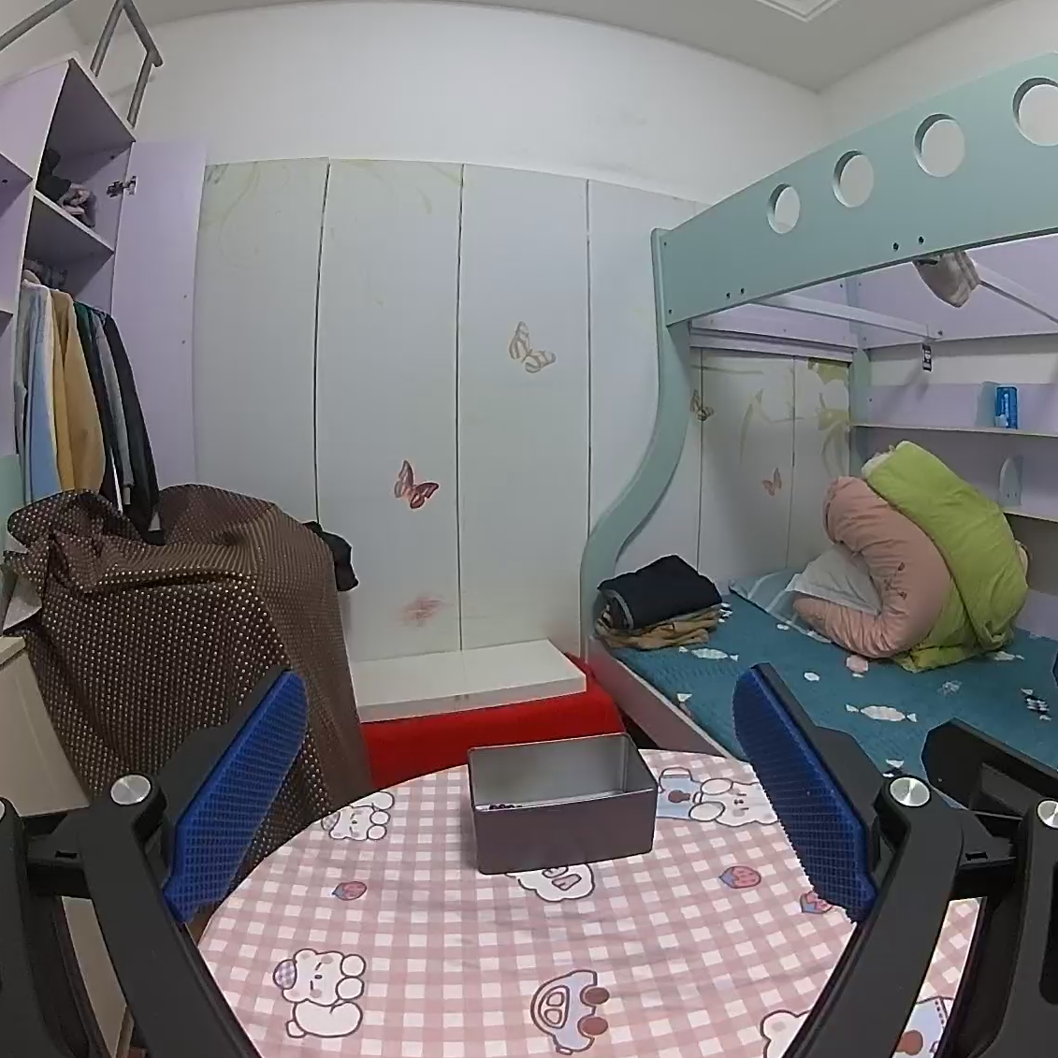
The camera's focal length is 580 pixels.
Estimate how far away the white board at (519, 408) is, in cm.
176.7
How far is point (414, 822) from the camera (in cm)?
46.3
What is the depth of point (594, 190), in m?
1.659
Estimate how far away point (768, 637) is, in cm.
157.4
